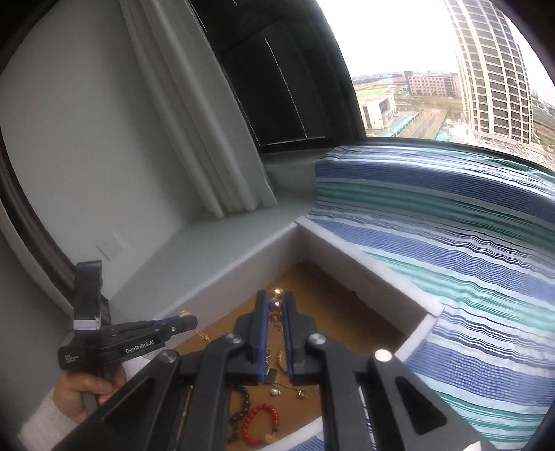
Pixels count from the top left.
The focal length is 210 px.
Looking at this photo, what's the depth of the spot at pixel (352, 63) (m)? 0.462 metres
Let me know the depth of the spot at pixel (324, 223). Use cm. 53.8 centimetres
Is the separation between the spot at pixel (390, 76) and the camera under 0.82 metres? Yes
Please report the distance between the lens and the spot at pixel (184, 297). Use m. 0.383 metres
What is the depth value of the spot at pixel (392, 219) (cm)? 45.4 centimetres
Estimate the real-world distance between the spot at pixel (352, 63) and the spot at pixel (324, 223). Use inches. 20.7 inches
